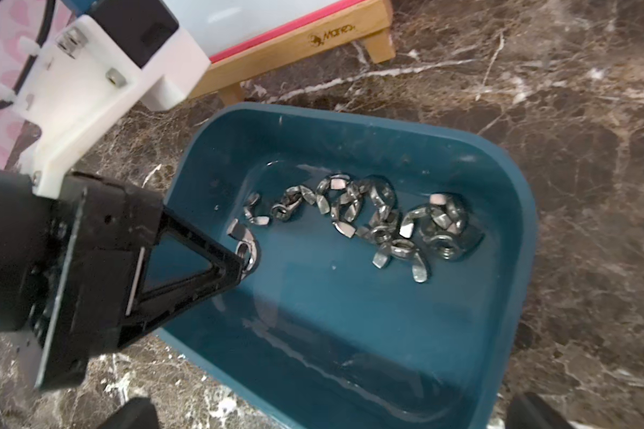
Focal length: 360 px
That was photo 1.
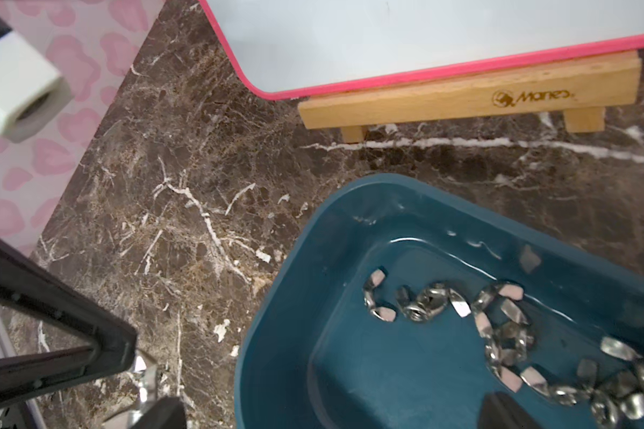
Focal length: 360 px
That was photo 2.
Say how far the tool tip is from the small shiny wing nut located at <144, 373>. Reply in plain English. The gap is 12.6 inches.
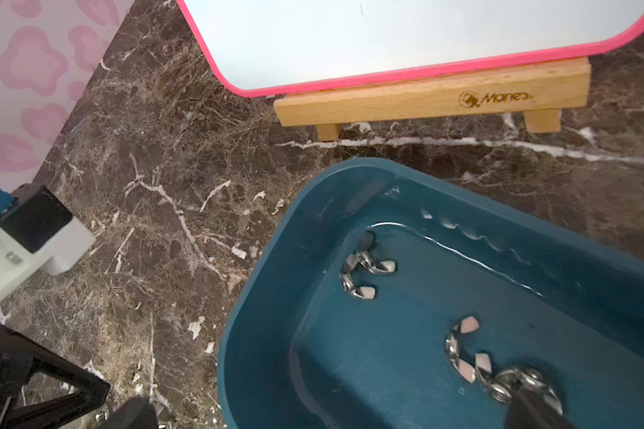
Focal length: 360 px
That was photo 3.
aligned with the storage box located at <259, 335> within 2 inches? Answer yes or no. no
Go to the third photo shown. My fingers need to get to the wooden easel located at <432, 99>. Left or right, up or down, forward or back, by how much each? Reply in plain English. Travel 2.4 inches right, 1.9 inches up and 6.2 inches forward.
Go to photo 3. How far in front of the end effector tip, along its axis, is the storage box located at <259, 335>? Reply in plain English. 4.4 inches along the approach axis.
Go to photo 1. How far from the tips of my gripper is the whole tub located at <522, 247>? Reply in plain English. 4.5 inches, roughly.
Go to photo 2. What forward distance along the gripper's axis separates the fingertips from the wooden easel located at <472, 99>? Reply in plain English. Something like 5.7 inches.
